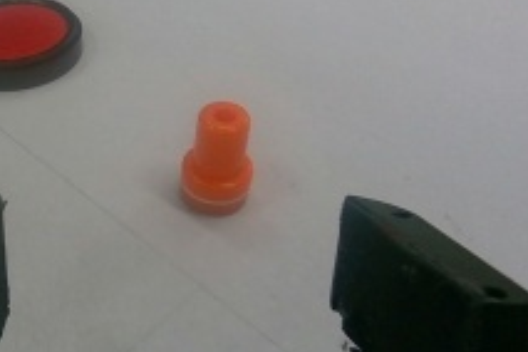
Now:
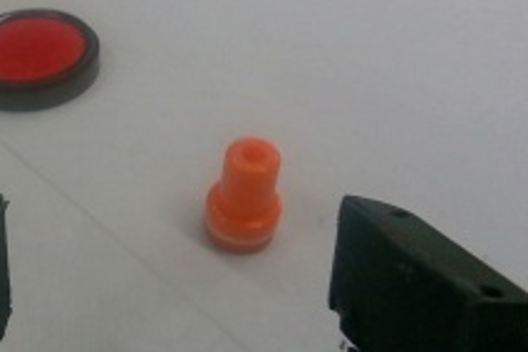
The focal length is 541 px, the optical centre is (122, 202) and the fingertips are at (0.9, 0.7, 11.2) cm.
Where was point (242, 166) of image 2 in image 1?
[214, 128]
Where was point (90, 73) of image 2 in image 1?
[73, 54]
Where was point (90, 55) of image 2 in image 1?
[73, 38]
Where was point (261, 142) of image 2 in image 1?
[232, 105]
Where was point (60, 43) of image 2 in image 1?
[44, 26]
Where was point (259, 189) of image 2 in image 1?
[230, 150]
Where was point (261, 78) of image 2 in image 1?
[237, 58]
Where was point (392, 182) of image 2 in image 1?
[368, 155]
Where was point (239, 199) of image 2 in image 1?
[211, 161]
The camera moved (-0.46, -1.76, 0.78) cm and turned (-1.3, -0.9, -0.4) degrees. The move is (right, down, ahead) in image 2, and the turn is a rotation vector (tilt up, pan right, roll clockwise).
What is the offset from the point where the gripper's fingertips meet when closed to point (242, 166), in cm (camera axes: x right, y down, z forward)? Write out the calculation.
In image 1: (214, 128)
Lens distortion: small
With the camera's turn undone = (214, 128) rotated by (1.3, 0.9, 0.4) degrees = (224, 116)
Parallax in y = 116 - 166 = -50 px
Pixels from centre = 116 - 202 = -86 px
Depth = (focal length * move down - pixels from centre * move ahead) / parallax = (541 * (-1.76) - (-86) * 0.78) / (-50) = (-952.16 - (-67.08)) / (-50) = -885.08 / (-50) = 17.7 cm
Right of the camera = (x - centre x) * depth / focal length = (242 - 122) * 17.7 / 541 = 3.9 cm
Down from the camera = (y - centre y) * depth / focal length = (166 - 202) * 17.7 / 541 = -1.2 cm
From the fingertips = (right, down, depth) - fingertips = (3.9, -1.2, 17.7) - (0.9, 0.7, 11.2) = (3.0, -1.9, 6.5) cm
Between the fingers? no
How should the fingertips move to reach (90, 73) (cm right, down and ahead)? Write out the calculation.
In image 1: (73, 54)
Lens distortion: small
With the camera's turn undone = (73, 54) rotated by (1.3, 0.9, 0.4) degrees = (82, 41)
Parallax in y = 41 - 73 = -32 px
Pixels from centre = 41 - 202 = -161 px
Depth = (focal length * move down - pixels from centre * move ahead) / parallax = (541 * (-1.76) - (-161) * 0.78) / (-32) = (-952.16 - (-125.58)) / (-32) = -826.58 / (-32) = 25.8 cm
Right of the camera = (x - centre x) * depth / focal length = (90 - 122) * 25.8 / 541 = -1.5 cm
Down from the camera = (y - centre y) * depth / focal length = (73 - 202) * 25.8 / 541 = -6.2 cm
From the fingertips = (right, down, depth) - fingertips = (-1.5, -6.2, 25.8) - (0.9, 0.7, 11.2) = (-2.4, -6.9, 14.6) cm
Between the fingers? no
